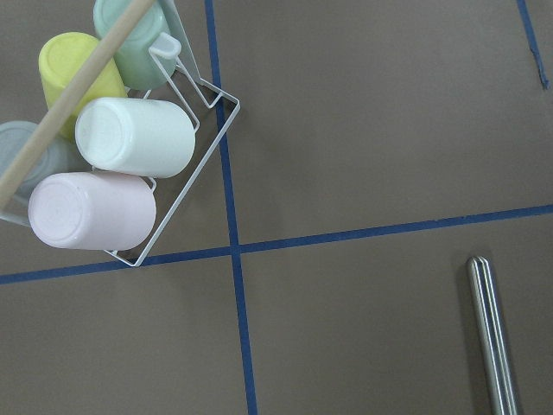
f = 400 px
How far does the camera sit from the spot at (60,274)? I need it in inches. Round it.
18 inches.
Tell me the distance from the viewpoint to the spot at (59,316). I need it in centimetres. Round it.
45 centimetres.
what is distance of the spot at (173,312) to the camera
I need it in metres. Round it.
0.45 metres.
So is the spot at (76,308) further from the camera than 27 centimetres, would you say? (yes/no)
Yes.
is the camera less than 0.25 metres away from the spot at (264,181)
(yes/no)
No.
